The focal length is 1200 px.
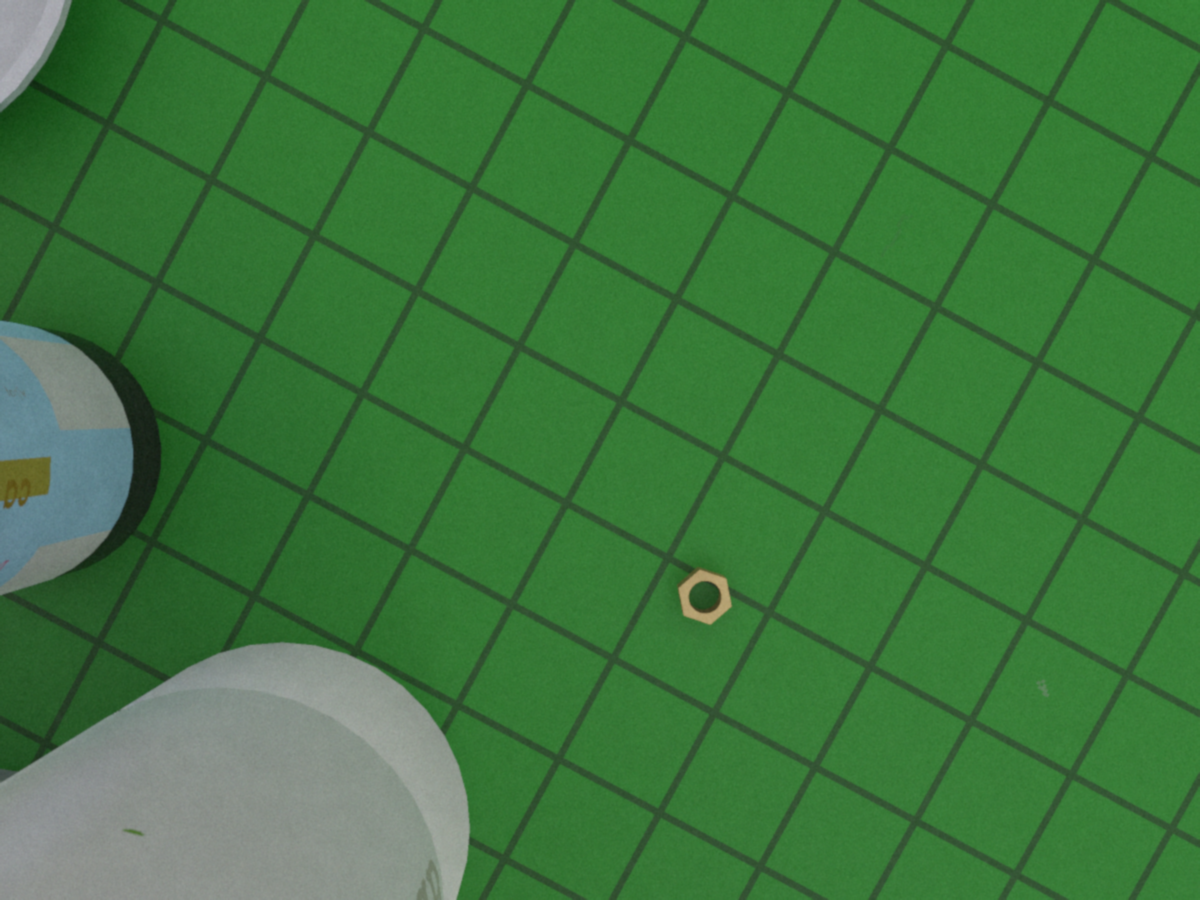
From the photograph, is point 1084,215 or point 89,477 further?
point 1084,215

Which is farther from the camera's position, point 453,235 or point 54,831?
point 453,235

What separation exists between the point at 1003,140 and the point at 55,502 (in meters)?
0.189

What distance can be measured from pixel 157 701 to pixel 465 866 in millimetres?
79

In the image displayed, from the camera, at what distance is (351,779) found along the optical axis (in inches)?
7.35

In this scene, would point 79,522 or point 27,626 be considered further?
point 27,626

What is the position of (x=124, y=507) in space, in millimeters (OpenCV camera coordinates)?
(-91, 11, 229)

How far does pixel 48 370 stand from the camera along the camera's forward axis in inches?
8.04

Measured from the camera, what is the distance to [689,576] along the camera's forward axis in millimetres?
240

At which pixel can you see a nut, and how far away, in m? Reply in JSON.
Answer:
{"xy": [709, 612], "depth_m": 0.239}

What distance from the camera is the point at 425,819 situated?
20.5 cm

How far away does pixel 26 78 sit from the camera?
220mm

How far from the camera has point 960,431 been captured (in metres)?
0.242

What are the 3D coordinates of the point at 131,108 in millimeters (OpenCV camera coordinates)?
(-94, -68, 240)

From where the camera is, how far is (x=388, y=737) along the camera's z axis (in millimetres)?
214

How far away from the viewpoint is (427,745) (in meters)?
0.230

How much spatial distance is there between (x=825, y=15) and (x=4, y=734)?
0.220 m

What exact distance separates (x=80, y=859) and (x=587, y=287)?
146 millimetres
